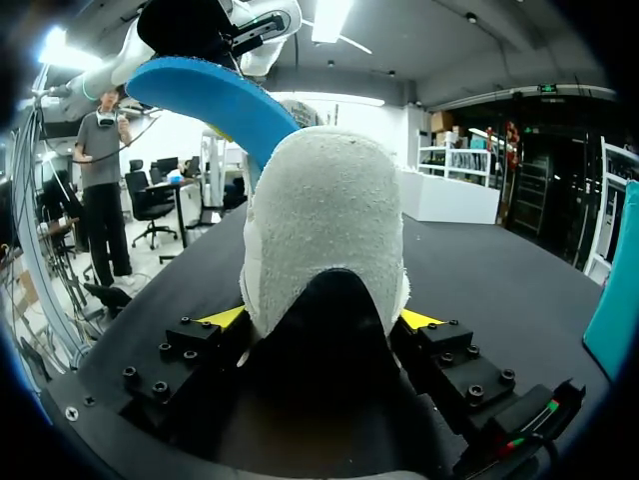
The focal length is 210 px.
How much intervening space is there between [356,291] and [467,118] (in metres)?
5.561

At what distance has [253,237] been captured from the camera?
8.3 centimetres

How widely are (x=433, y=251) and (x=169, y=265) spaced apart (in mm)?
348

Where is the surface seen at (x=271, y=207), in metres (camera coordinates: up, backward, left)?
(0.011, -0.077, 0.019)

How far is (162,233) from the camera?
2407mm

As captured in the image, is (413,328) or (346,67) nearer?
(413,328)

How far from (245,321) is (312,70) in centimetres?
528.8

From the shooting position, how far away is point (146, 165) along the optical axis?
11.609 feet

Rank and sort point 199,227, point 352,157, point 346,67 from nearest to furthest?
point 352,157 → point 199,227 → point 346,67

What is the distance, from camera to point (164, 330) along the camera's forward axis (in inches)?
4.41

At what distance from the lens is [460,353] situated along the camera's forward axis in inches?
2.40

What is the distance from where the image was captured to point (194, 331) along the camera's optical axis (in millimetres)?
68

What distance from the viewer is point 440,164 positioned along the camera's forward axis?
3.817 meters

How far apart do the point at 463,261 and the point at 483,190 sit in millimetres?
323

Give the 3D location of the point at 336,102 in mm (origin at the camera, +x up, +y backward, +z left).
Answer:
(3099, -4208, -366)

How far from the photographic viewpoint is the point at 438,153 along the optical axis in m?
3.957

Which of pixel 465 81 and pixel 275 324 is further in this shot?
pixel 465 81
